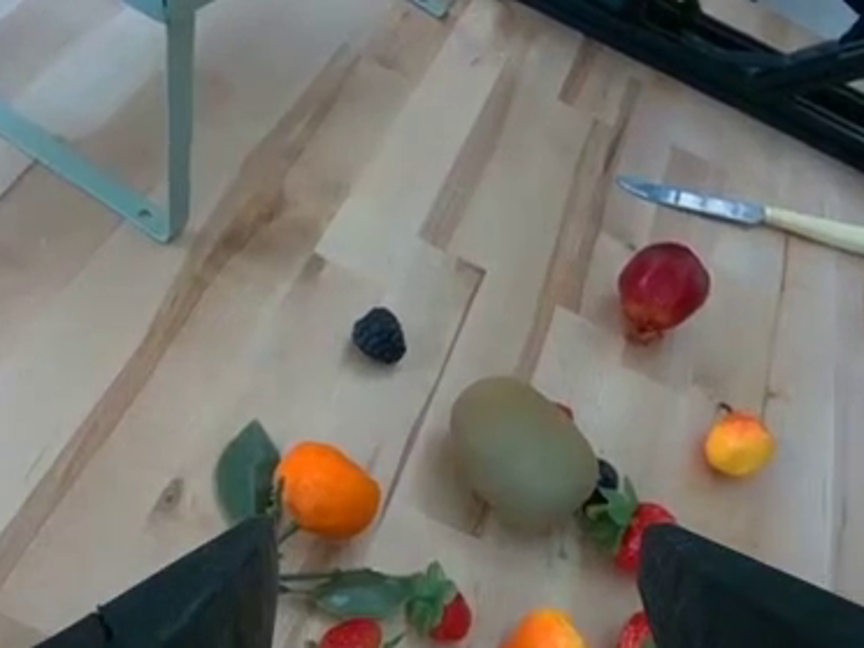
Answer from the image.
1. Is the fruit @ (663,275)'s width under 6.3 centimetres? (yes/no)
Yes.
